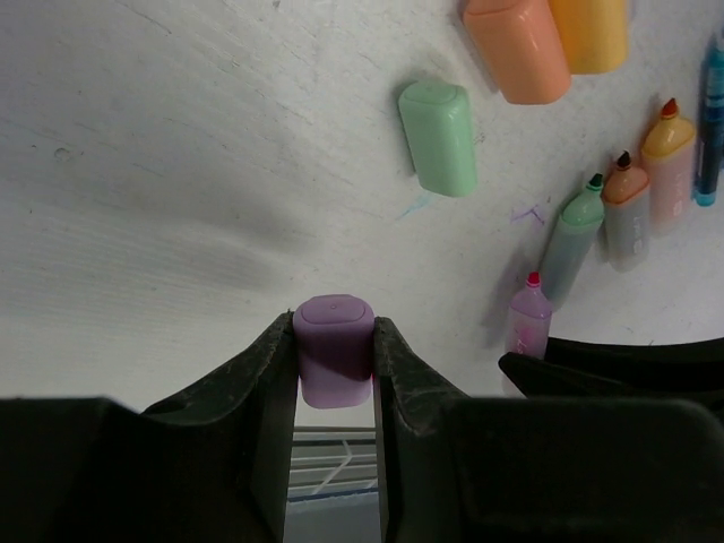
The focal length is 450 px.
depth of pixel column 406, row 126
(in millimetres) Maybe 152 millimetres.
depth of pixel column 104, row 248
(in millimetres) Maybe 150 millimetres.
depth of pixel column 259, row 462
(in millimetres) Maybe 90 millimetres.
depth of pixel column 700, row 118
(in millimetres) Maybe 219 millimetres.
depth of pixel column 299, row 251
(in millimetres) Maybe 184 millimetres.
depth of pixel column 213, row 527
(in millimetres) Maybe 69 millimetres.
